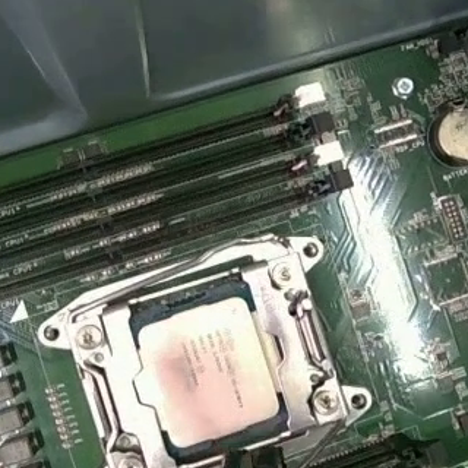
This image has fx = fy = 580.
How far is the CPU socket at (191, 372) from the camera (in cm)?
19.7
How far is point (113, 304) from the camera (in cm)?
19.5
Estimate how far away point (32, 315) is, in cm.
19.8
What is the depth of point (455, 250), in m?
0.211
